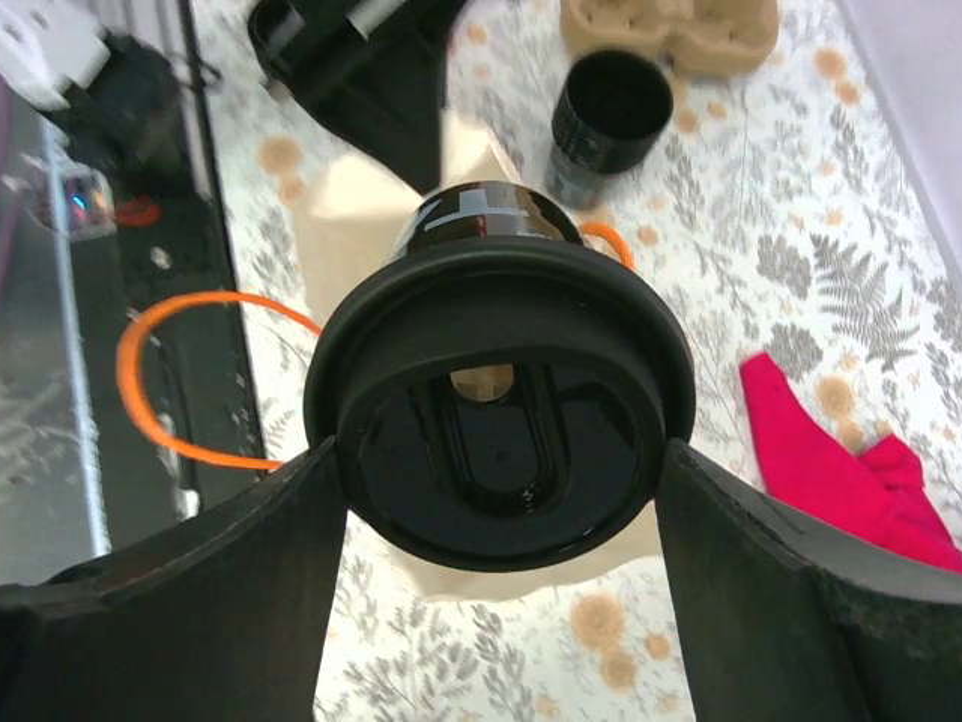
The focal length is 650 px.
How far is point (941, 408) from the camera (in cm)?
64.1
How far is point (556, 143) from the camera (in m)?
0.54
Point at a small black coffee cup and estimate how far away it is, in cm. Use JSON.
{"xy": [617, 101], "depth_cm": 56.1}
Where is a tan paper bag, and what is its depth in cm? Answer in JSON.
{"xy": [355, 211], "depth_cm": 33.4}
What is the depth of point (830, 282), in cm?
65.7
